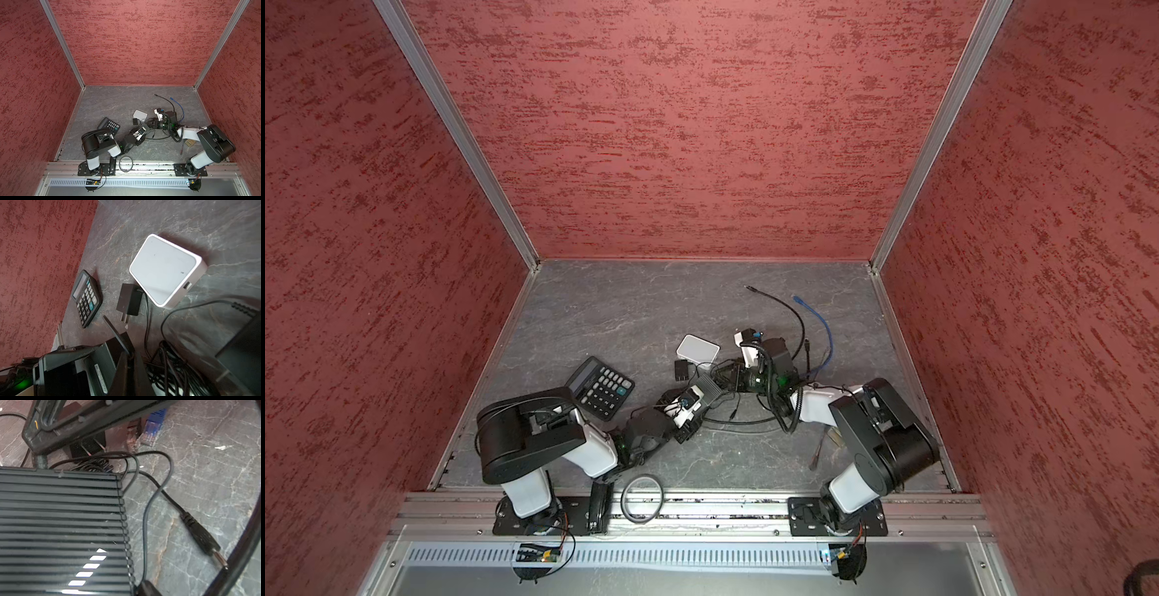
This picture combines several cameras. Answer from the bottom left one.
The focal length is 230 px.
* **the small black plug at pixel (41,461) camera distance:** 4.5 in
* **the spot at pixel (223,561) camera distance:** 6.3 in
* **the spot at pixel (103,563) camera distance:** 3.7 in
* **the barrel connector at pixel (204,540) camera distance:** 6.4 in
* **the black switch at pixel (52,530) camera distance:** 3.6 in
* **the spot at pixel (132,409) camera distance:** 4.2 in
